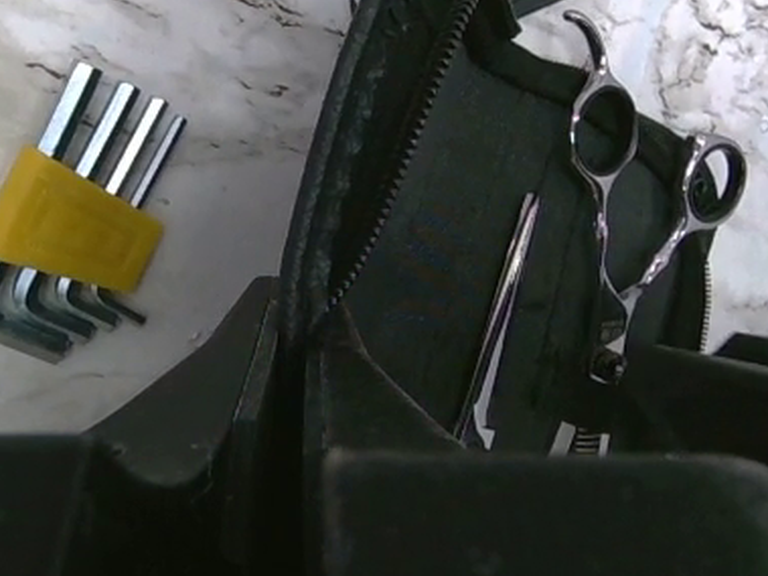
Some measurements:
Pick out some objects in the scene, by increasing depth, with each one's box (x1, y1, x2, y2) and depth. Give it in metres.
- silver scissors: [454, 193, 539, 450], 0.212 m
- silver scissors: [551, 10, 748, 454], 0.236 m

